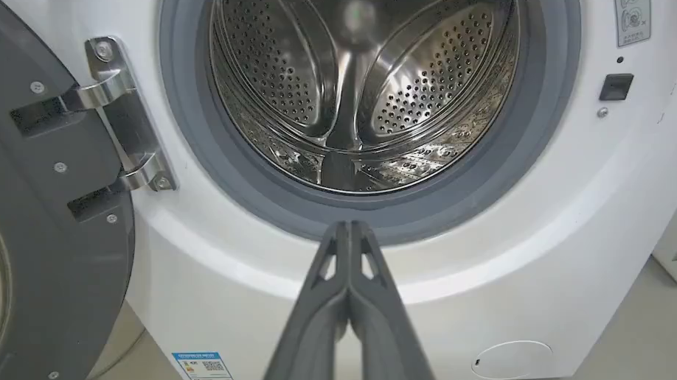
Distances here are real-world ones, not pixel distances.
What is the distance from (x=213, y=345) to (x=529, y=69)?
1.657ft

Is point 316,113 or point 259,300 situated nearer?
point 259,300

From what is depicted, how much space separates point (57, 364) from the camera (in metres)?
0.315

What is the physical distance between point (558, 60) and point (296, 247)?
308mm

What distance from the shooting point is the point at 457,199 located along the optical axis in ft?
1.211

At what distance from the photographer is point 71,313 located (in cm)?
31.0

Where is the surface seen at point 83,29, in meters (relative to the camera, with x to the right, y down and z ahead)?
(-0.196, -0.124, 0.286)

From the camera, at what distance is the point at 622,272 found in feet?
1.254

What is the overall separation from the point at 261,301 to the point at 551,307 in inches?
13.97

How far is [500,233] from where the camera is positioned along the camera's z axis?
384mm

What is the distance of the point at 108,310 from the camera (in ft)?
1.091

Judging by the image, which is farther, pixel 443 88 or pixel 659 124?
pixel 443 88

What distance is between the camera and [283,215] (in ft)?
1.265

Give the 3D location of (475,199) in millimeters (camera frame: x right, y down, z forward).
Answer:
(137, 10, 357)

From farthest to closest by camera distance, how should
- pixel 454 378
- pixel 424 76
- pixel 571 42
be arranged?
pixel 424 76, pixel 454 378, pixel 571 42

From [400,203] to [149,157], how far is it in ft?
0.875

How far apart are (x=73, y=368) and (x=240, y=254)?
18.5 cm

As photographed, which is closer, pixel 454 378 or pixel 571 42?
pixel 571 42

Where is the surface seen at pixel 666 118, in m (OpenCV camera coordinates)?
(0.272, -0.060, 0.282)

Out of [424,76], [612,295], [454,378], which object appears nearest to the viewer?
[612,295]

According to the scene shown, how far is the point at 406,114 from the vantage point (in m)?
0.730

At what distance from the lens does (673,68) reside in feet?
0.872

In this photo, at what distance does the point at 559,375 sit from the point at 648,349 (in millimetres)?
198
